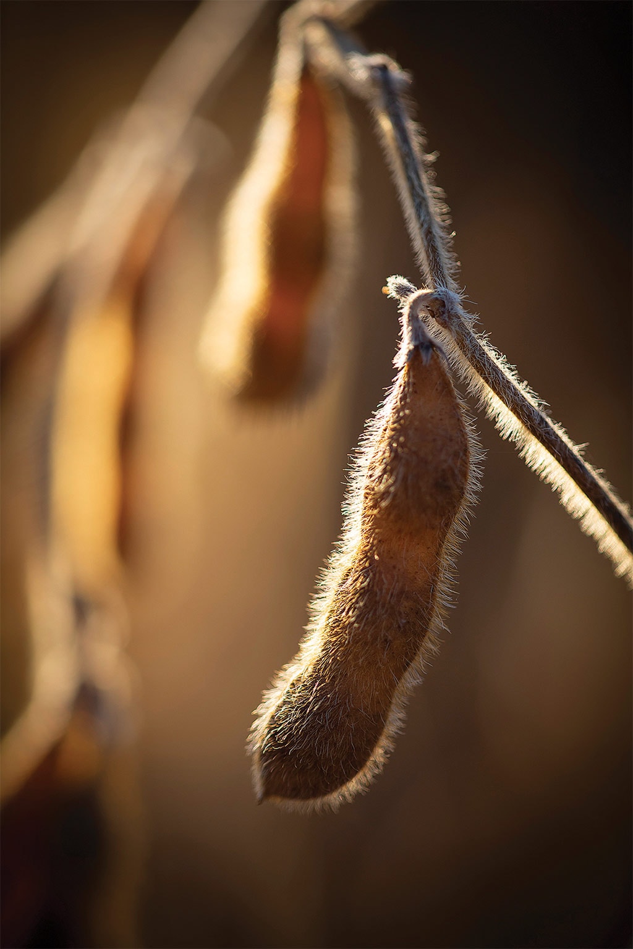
Along the camera's viewing axis, the soybean pod at pixel 375,593 is 6.8 cm out.
Width-wise, the soybean pod at pixel 375,593 comes in at 1.2 cm.
Measured along its longest side, the soybean pod at pixel 375,593 is about 4.6 cm.
